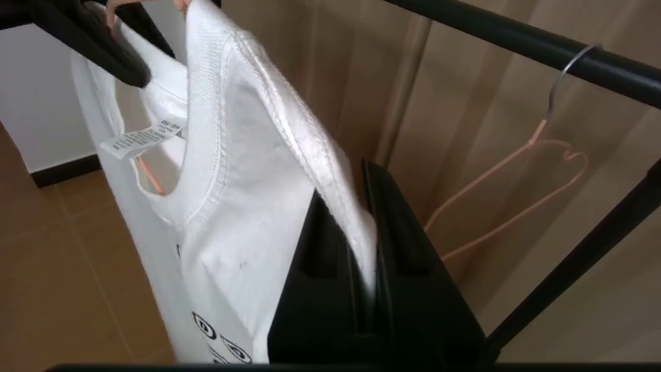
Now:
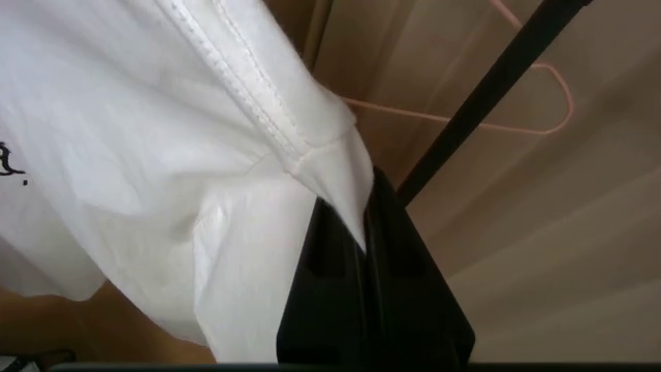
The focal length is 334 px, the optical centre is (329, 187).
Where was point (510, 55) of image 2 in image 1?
[617, 218]
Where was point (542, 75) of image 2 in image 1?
[620, 188]
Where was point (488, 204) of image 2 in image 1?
[583, 307]
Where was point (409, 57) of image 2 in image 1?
[481, 173]
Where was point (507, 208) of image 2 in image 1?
[607, 311]
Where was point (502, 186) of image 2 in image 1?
[597, 289]
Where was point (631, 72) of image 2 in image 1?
out of view
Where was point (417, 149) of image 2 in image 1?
[497, 252]
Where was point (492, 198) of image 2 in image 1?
[587, 301]
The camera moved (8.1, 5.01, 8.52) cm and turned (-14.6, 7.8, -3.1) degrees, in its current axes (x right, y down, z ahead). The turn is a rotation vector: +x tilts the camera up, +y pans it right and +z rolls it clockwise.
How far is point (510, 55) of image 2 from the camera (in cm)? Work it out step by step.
Match in image 1: (617, 218)
Lens distortion: small
Without the rotation = (617, 218) rotated by (14.6, -7.8, 3.1) degrees = (547, 146)
Shift in y = 146 - 55 = 91 px
Pixels from centre = 146 - 187 = -41 px
Depth = (focal length * move down - pixels from centre * move ahead) / shift = (334 * 5.01 - (-41) * 8.52) / 91 = (1673.34 - (-349.32)) / 91 = 2022.66 / 91 = 22.2 cm
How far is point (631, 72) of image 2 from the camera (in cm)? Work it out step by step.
Match in image 1: out of view, so can't triangulate
Depth by eye ≈ 42.8 cm
